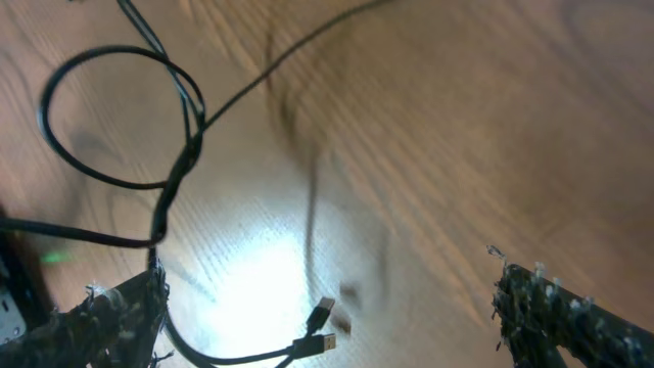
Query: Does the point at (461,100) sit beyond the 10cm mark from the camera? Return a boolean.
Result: true
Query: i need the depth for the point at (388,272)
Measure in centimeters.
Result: 30.0cm
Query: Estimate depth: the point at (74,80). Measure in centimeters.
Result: 44.1cm
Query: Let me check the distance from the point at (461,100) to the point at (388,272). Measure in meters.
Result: 0.168m
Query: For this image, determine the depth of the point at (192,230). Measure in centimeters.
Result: 36.4cm
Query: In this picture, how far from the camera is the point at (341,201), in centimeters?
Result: 31.9cm
